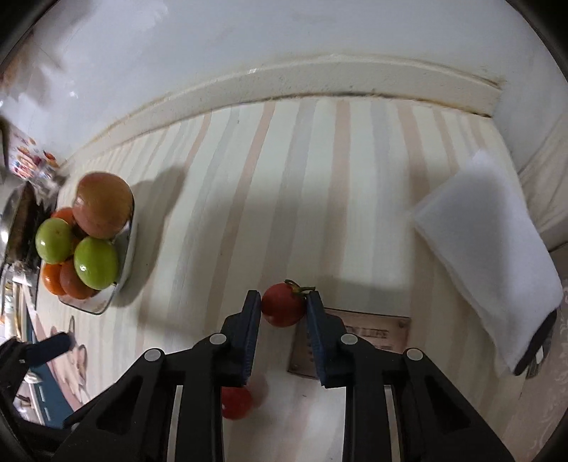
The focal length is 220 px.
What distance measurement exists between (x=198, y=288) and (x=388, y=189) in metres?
0.16

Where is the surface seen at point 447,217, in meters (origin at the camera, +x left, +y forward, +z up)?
(-0.108, 0.115, 0.016)

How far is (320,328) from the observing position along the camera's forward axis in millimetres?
88

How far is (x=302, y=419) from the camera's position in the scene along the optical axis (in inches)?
4.44

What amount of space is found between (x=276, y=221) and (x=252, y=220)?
2.0 centimetres

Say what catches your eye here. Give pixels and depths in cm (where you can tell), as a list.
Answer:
- small brown card (390, 336): 11.7 cm
- folded white cloth (486, 234)

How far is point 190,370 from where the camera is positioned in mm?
60

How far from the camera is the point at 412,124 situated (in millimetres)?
155

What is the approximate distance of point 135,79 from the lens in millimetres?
183

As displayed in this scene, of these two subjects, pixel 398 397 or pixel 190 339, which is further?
pixel 190 339

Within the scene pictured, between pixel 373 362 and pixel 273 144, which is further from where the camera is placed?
pixel 273 144

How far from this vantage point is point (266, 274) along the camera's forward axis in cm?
15.2

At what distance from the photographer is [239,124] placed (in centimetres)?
21.1

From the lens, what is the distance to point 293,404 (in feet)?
0.39

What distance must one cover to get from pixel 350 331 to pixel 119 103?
1.370 feet

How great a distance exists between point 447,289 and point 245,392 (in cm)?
15.0

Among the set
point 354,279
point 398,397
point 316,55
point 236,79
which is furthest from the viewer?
point 236,79

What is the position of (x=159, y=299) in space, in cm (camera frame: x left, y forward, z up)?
(11.3, 17.3, -5.2)
